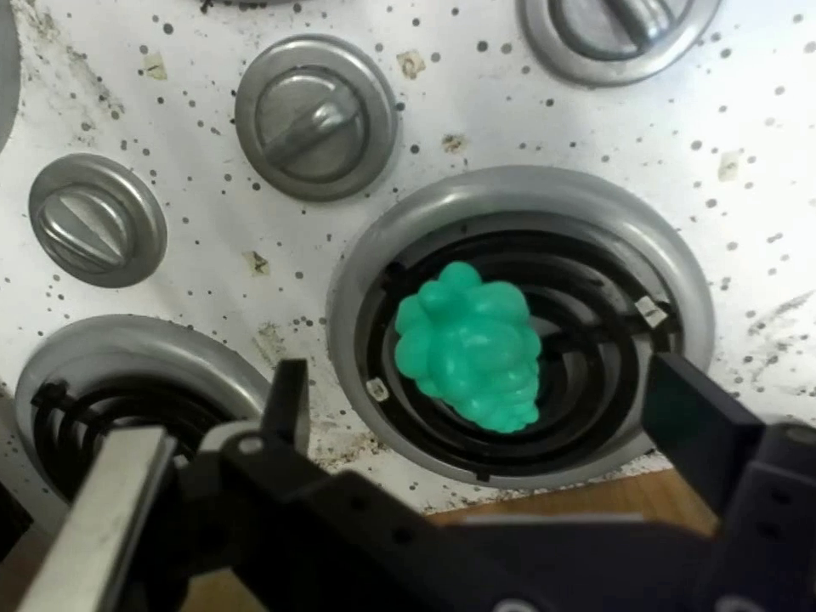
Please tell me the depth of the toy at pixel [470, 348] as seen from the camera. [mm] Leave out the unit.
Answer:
167
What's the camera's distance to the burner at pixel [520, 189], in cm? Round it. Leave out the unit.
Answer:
20
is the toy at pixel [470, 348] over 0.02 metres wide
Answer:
Yep.
